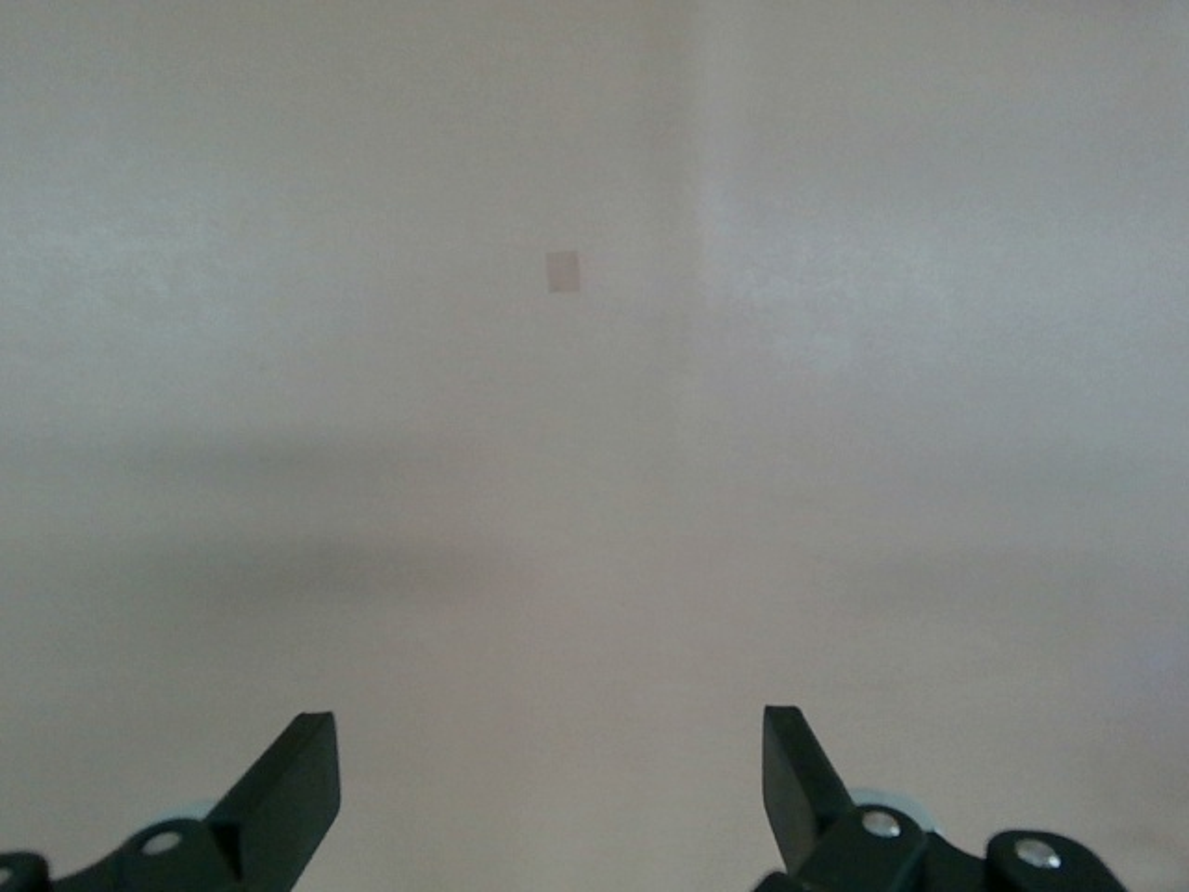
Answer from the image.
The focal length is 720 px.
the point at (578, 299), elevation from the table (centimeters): 0.0
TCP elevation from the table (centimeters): 39.7
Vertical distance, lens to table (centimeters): 55.1
